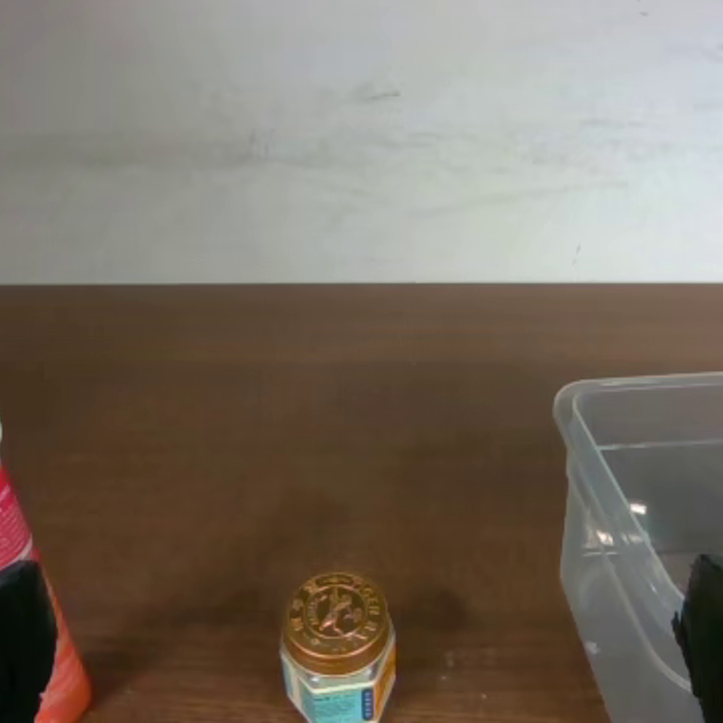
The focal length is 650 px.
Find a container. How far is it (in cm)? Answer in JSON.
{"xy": [717, 458], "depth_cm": 31.3}
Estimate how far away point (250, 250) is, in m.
0.646
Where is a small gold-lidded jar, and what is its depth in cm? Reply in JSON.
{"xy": [338, 629], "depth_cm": 23.7}
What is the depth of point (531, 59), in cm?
54.1
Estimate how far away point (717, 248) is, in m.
0.607
